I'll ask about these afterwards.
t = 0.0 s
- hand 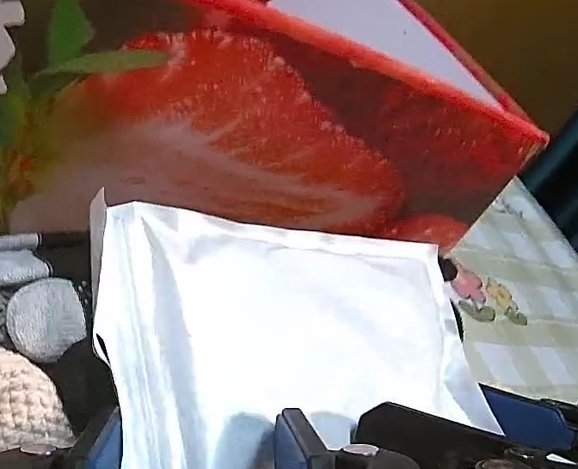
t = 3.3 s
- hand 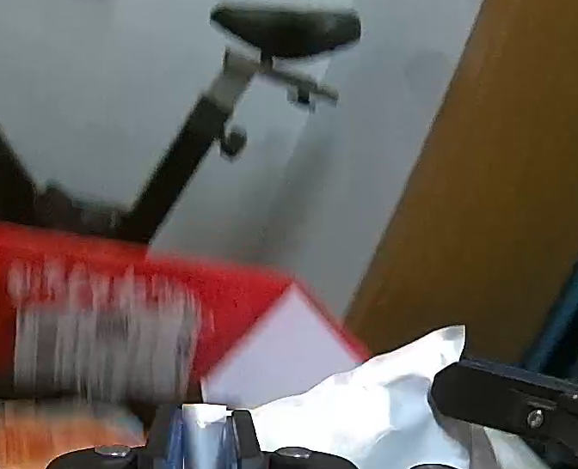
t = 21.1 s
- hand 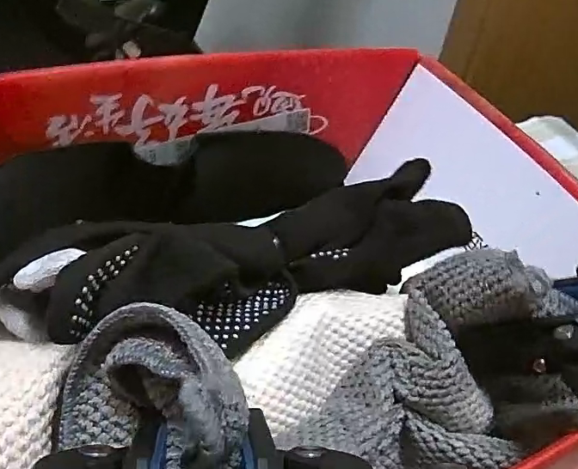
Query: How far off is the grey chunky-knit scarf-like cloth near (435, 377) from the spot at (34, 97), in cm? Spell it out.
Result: twenty centimetres
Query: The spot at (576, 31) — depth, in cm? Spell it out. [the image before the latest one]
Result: seventy-eight centimetres
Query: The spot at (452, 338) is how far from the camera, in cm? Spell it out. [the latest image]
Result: twenty-two centimetres
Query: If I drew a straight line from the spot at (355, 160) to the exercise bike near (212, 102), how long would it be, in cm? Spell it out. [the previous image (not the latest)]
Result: twenty-eight centimetres
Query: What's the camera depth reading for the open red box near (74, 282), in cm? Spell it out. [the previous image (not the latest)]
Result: thirty-nine centimetres
